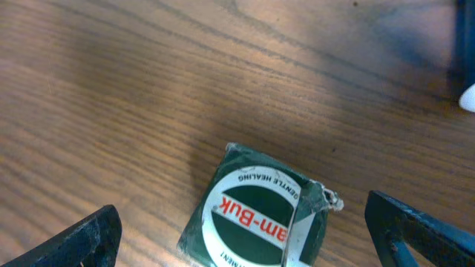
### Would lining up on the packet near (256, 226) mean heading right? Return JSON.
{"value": true}

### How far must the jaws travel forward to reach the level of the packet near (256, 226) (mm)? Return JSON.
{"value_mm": 13}

